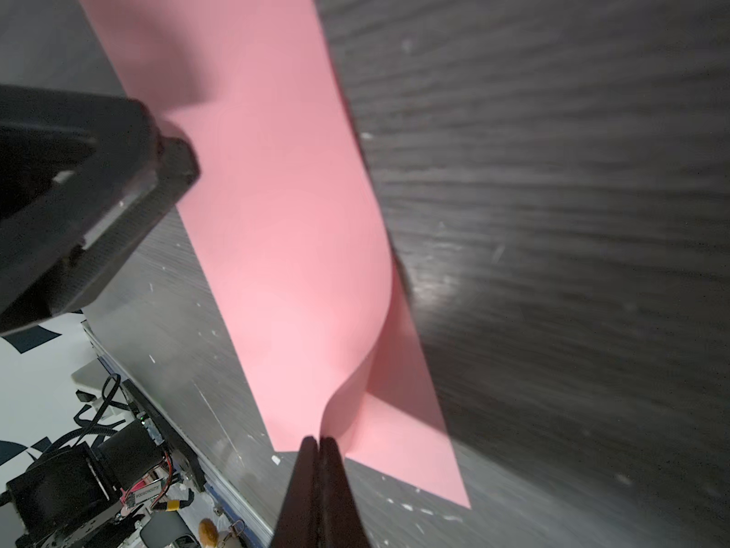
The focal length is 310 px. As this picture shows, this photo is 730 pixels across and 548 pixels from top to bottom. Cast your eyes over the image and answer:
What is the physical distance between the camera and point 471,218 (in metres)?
0.064

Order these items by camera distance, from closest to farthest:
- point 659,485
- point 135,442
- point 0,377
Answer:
point 659,485 < point 135,442 < point 0,377

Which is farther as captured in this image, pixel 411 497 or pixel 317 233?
pixel 411 497

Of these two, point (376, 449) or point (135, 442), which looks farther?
point (135, 442)

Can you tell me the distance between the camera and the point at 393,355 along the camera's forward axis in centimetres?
9.1

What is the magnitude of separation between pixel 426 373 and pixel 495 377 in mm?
18

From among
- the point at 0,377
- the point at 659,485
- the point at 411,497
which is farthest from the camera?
the point at 0,377

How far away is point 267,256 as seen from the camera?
102mm

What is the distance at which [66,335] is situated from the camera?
0.504 meters

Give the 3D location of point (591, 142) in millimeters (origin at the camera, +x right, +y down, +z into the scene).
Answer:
(33, -18, 50)

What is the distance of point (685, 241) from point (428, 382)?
5.8 centimetres

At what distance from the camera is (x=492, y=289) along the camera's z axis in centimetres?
6.8

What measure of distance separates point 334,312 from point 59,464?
424 millimetres

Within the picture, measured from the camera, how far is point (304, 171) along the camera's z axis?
0.262ft

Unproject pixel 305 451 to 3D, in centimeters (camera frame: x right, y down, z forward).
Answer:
(-1.7, 4.6, 8.2)

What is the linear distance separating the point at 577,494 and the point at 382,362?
5.2 centimetres

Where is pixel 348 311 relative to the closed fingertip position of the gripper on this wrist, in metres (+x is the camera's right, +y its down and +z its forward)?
(0.008, -0.041, 0.001)

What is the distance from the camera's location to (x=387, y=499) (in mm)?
124

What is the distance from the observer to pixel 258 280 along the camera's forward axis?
4.36 inches

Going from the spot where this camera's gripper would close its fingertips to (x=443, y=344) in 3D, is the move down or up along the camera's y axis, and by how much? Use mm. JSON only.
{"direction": "up", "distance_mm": 35}

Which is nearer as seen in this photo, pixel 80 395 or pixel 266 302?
pixel 266 302

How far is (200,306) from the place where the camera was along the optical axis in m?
0.155

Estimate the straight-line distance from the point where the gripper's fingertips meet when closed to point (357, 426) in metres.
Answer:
0.026

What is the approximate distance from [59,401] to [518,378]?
78.1cm

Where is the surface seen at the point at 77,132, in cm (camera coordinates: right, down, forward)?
(-7.4, -3.4, 7.0)

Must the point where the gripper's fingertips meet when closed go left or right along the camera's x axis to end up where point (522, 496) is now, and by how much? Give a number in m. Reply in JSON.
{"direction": "right", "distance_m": 0.054}

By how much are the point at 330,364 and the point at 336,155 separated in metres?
0.068
